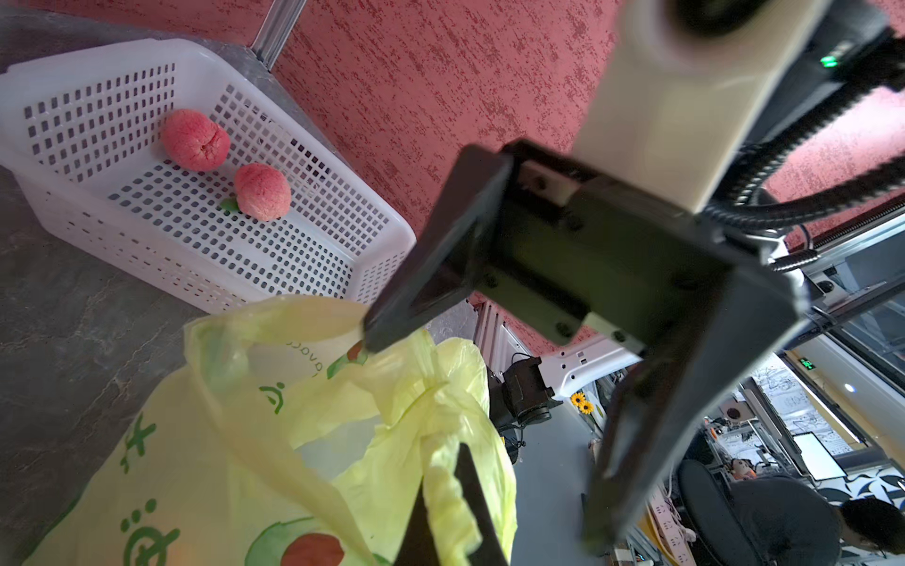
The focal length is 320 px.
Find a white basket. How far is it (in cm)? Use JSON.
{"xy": [86, 104], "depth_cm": 26.4}
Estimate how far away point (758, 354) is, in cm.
8.2
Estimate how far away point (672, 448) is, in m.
0.074
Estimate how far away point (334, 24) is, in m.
0.642
